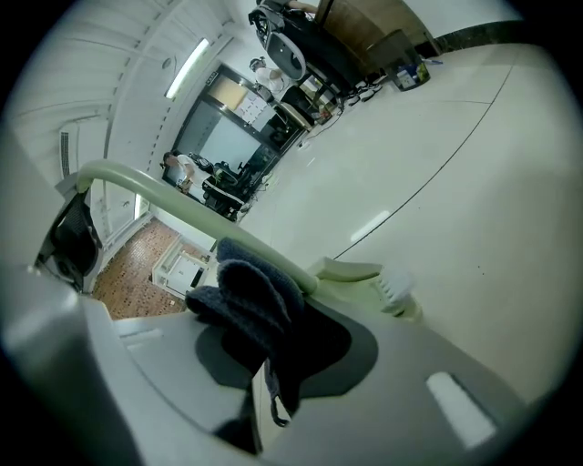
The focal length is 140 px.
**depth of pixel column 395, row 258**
6.5 in

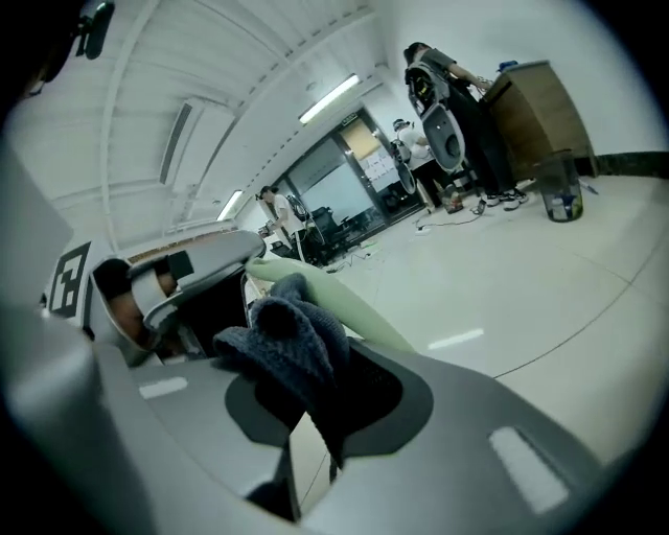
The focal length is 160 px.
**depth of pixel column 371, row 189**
124.3 in

